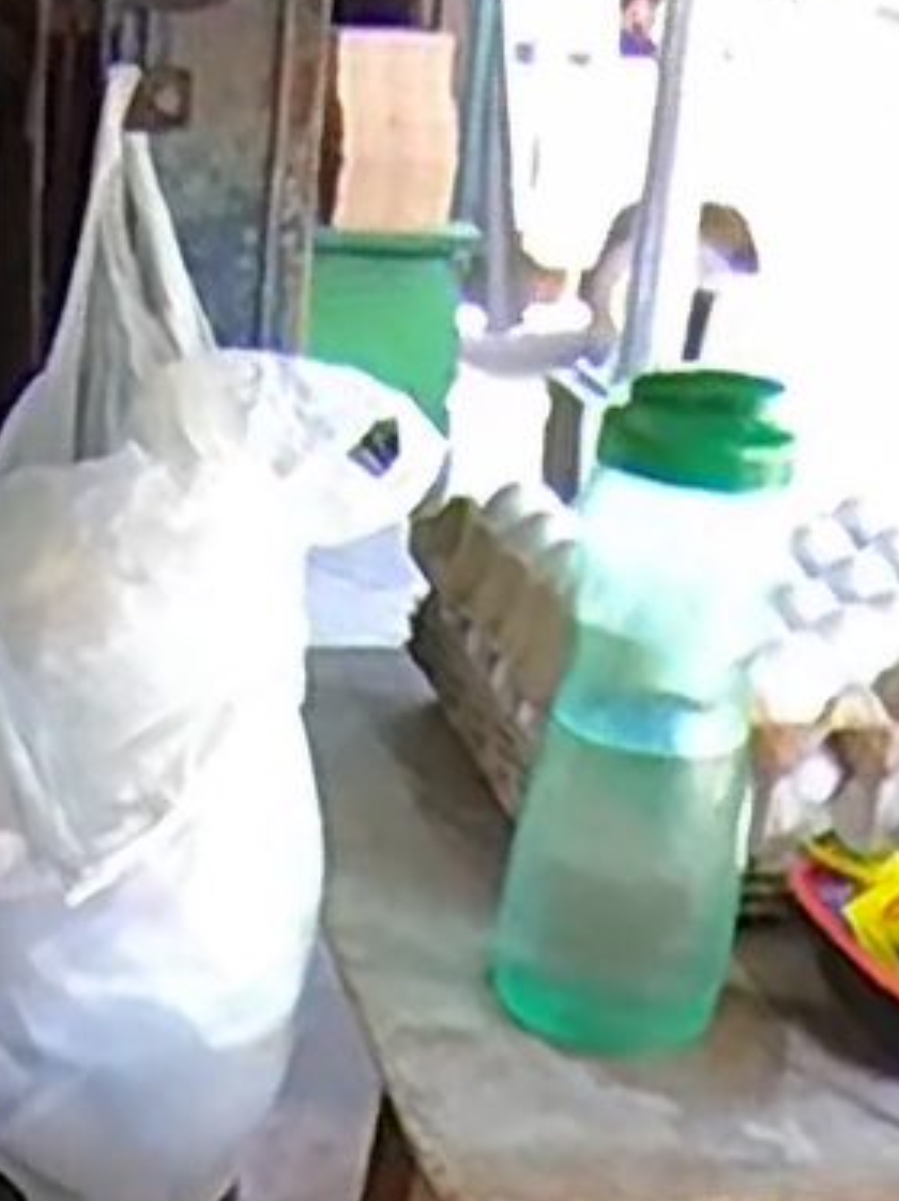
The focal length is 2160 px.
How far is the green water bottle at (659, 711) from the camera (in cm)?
82.5
